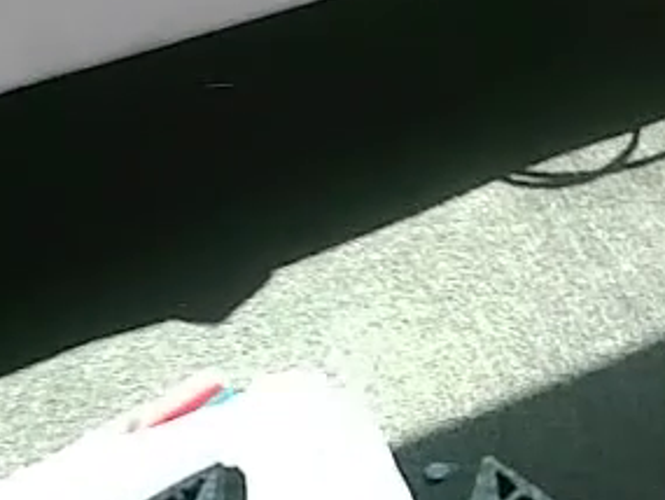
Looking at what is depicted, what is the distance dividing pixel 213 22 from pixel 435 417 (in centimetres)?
19.0

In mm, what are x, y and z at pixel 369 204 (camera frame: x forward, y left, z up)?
(376, -13, 16)

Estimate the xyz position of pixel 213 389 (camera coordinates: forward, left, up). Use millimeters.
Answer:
(333, 38, -44)

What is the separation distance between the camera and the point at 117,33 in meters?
0.41

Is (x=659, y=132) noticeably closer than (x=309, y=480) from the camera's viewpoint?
No

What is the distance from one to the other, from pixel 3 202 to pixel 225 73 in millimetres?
97

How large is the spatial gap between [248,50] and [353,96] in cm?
4.6

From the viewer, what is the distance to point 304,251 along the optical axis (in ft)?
1.19

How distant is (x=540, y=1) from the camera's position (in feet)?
1.43

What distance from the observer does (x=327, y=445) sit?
0.32 meters

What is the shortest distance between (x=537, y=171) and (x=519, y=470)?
0.383 ft

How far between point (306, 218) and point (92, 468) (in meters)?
0.12

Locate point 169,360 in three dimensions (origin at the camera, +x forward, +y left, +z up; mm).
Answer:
(339, 53, -36)

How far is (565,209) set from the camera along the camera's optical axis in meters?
0.38

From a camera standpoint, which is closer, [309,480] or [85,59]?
[309,480]

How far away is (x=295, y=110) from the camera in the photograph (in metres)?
0.40

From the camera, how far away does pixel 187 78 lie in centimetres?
40.5

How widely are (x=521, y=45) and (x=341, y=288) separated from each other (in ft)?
0.44

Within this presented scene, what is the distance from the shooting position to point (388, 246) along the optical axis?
1.202ft

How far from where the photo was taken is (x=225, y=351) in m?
0.34
